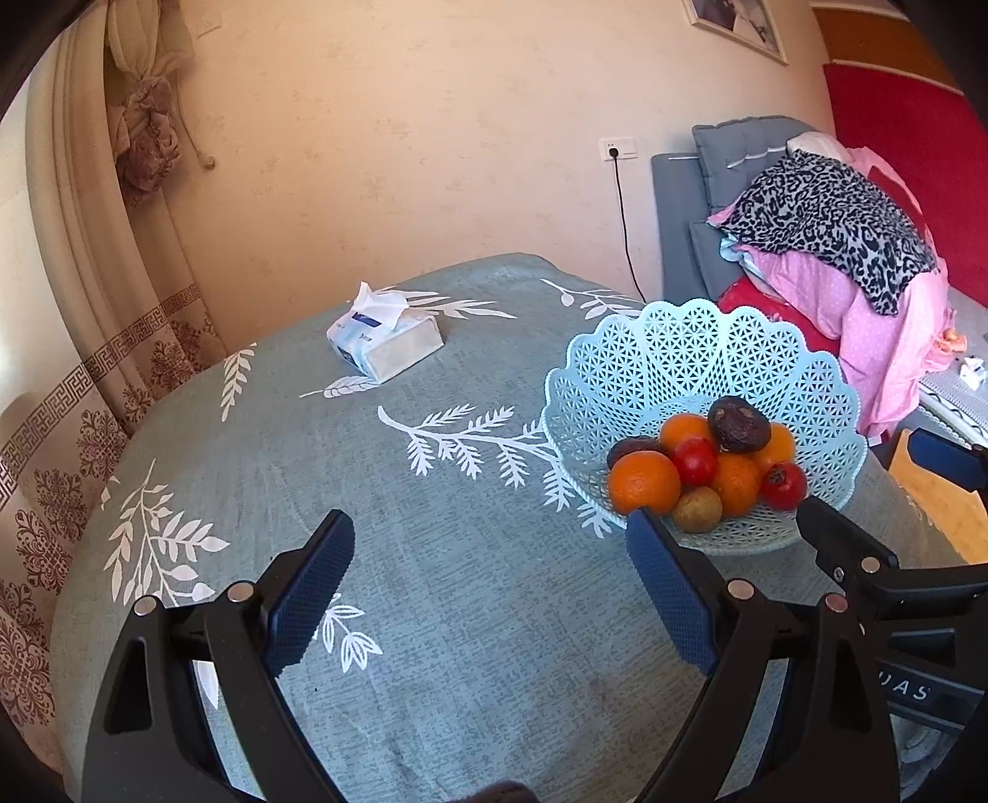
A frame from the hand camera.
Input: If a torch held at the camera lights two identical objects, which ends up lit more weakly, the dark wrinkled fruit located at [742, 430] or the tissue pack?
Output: The tissue pack.
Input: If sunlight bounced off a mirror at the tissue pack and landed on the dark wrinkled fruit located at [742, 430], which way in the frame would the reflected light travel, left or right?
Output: Right.
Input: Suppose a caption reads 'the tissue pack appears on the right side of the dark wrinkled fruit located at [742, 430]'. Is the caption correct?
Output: No.
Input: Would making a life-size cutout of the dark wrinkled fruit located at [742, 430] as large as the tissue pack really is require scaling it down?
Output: No.
